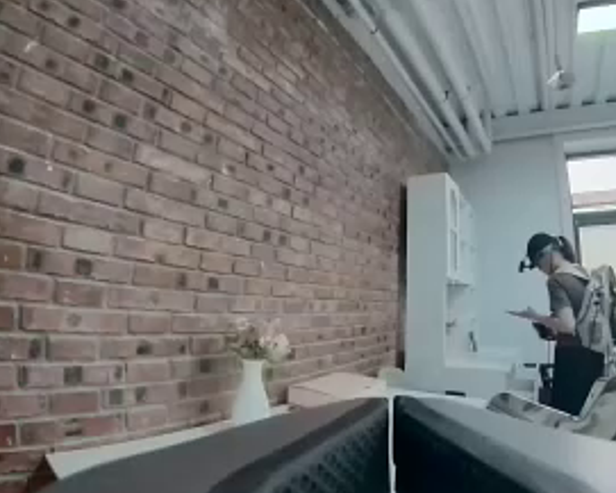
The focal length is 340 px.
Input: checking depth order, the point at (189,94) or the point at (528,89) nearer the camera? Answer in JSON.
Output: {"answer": "point at (189,94)"}
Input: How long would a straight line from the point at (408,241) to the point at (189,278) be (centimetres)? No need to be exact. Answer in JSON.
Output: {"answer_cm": 152}
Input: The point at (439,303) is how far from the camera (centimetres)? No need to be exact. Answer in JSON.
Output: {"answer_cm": 196}
